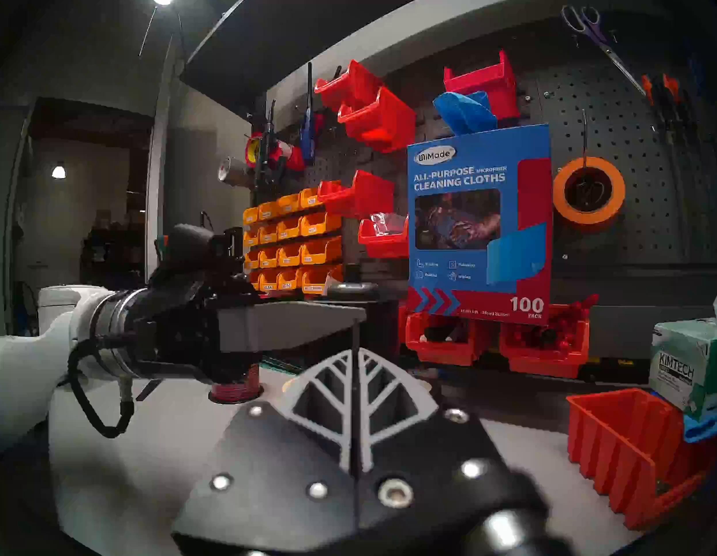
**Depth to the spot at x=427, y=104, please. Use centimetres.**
59.8

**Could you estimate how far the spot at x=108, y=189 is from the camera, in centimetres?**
287.0

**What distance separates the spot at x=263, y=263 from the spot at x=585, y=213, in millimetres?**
805

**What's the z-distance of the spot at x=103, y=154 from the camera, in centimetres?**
280.2

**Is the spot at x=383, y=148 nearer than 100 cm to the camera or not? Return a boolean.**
true

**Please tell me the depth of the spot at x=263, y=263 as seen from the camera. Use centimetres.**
86.8

